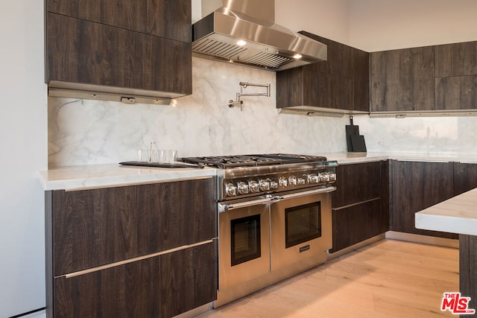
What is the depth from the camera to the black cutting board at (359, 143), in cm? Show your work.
Edge pixels: (358, 134), (358, 152)
True size across the view ≈ 22.6 cm
Apparent size = 152 - 134 = 18 px
Focal length ≈ 350 px
Distance = focal length * true size / apparent size = 350 * 22.6 / 18 = 439.4 cm
